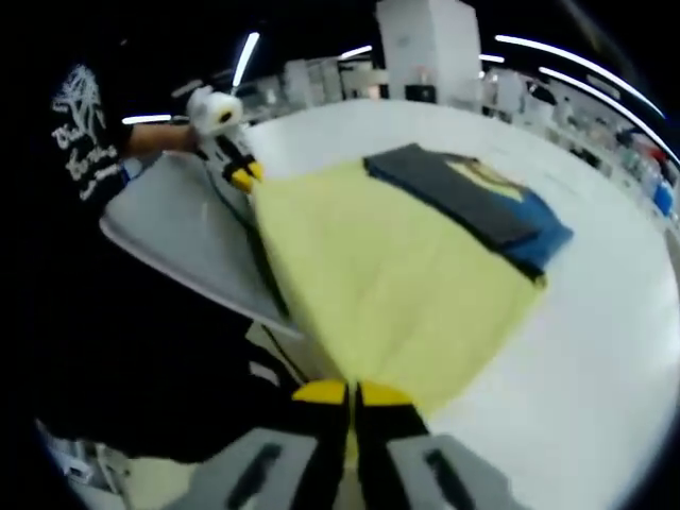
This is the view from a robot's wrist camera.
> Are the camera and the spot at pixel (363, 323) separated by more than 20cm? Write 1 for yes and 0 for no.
0
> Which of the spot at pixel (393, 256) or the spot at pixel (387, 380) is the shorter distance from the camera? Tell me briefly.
The spot at pixel (387, 380).
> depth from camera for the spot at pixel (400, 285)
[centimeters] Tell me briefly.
About 15.7cm from the camera.
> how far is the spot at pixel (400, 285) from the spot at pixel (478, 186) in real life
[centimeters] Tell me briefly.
I'd say 22.4cm.
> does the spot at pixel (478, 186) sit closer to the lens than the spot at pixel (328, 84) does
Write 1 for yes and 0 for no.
1
